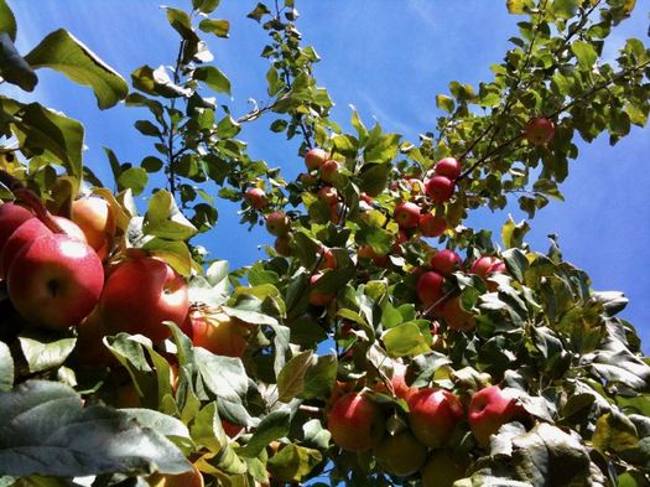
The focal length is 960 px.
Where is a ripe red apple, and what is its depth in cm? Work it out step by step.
Pixel: (55, 281)
Endpoints: (13, 302), (99, 259)
Apparent size = sqrt((99 - 13)^2 + (302 - 259)^2) = 96 px
True size ≈ 7.0 cm
Distance = focal length * true size / apparent size = 960 * 7.0 / 96 = 70.0 cm
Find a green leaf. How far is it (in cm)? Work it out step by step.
Pixel: (79, 66)
Endpoints: (41, 42), (125, 96)
Apparent size = sqrt((125 - 41)^2 + (96 - 42)^2) = 100 px
True size ≈ 7.9 cm
Distance = focal length * true size / apparent size = 960 * 7.9 / 100 = 75.8 cm
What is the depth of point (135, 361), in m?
0.679
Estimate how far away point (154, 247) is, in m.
0.773
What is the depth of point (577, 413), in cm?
87.6
